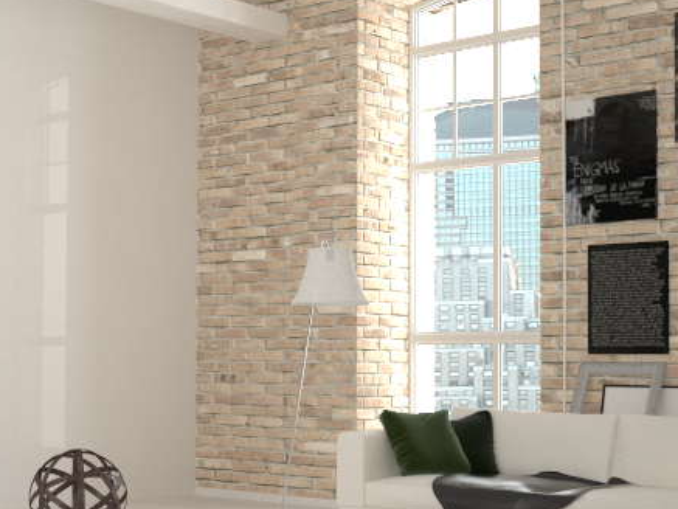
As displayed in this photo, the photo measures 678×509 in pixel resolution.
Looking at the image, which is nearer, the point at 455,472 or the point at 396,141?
the point at 455,472

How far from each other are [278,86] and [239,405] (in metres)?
2.45

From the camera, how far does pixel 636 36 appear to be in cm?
887

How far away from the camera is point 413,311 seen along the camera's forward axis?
34.5ft

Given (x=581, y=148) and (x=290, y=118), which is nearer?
(x=581, y=148)

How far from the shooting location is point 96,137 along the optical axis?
33.3 ft

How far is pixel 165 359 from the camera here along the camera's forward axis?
34.8 ft

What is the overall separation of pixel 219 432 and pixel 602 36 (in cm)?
409

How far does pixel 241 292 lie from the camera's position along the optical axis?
1064cm

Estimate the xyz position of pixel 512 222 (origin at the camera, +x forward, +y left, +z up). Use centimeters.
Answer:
(1008, -121, 22)

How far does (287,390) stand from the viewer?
10.3m

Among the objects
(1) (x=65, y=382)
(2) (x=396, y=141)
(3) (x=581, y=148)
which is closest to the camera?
(3) (x=581, y=148)

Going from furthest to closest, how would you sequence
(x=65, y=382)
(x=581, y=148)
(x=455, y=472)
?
(x=65, y=382), (x=581, y=148), (x=455, y=472)

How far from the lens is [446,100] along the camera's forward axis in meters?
10.5

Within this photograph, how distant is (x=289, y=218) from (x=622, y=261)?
2658 millimetres

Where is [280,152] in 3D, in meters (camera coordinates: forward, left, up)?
(10.50, 0.45, 0.76)

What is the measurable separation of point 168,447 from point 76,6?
3.41 meters

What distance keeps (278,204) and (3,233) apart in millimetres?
2164

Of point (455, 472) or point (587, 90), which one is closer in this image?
point (455, 472)

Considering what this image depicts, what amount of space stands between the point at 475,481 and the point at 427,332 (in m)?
3.49

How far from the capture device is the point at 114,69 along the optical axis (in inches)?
406

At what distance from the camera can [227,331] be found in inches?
422

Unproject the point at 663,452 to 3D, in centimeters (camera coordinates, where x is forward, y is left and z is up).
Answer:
(713, -159, -99)
